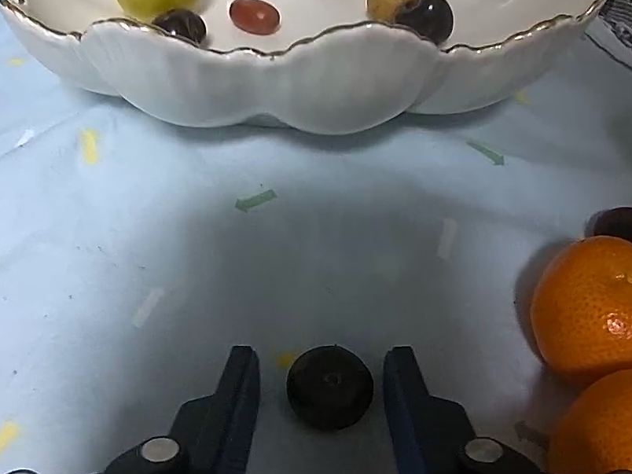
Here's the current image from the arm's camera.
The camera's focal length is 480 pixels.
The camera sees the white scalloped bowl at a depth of 0.119 metres.
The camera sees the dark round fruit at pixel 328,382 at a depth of 0.115 metres.
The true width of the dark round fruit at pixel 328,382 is 0.021 metres.
